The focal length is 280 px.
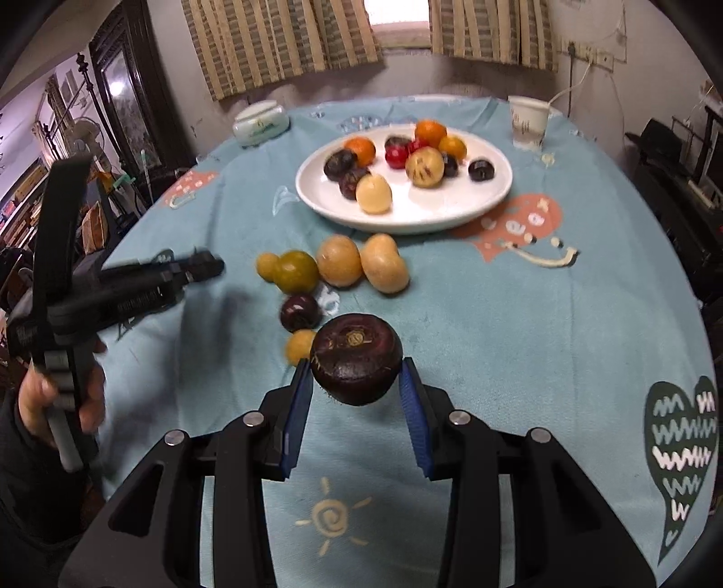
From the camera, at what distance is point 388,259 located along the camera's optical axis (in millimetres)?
199

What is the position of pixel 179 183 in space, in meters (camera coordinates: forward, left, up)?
(0.498, 0.406, 0.255)

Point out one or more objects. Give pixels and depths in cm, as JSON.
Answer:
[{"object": "blue tablecloth", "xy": [519, 325], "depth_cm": 17.7}, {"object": "dark purple mangosteen-like fruit", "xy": [358, 366], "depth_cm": 10.8}, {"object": "white oval plate", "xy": [311, 199], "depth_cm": 28.5}, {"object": "small dark plum", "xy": [299, 311], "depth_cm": 20.3}, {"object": "yellow-green fruit", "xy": [297, 272], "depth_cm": 21.8}]

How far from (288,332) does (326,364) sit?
11.2 centimetres

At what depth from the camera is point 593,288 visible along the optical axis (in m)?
0.175

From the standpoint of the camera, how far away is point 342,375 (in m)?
0.107

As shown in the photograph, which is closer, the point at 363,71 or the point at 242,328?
the point at 242,328

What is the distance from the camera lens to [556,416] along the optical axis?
13.2 centimetres

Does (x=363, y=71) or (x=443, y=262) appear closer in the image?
(x=443, y=262)

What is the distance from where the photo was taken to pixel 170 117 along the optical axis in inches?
42.85

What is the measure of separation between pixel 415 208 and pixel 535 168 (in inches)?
8.03

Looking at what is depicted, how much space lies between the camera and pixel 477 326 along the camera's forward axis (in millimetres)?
185

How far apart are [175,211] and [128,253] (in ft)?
0.392

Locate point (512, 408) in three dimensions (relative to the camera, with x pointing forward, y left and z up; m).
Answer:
(0.145, -0.097, -0.071)

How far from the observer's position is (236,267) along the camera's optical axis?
0.279 metres

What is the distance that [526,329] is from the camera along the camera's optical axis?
0.571ft

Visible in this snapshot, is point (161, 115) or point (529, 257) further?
point (161, 115)

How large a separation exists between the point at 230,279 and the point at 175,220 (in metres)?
0.248
